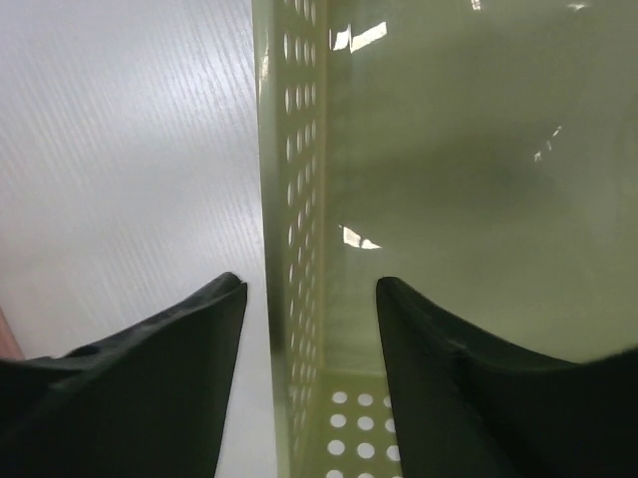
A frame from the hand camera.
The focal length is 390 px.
The yellow-green perforated basket at pixel (300, 199) is how far from the camera? Answer in a sentence. If it isn't there, say "missing". In this image, the depth of the yellow-green perforated basket at pixel (300, 199) is roughly 142 mm.
How far does the camera sit from pixel (315, 103)? Answer in a sentence. From the viewpoint of this photo, pixel (315, 103) is 154 mm away.
Find the difference in distance from the camera, pixel (261, 454) versus pixel (378, 397). Answer in a sentence. Along the optical axis, pixel (261, 454) is offset behind pixel (378, 397) by 74 mm.
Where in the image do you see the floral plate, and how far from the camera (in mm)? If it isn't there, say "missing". missing
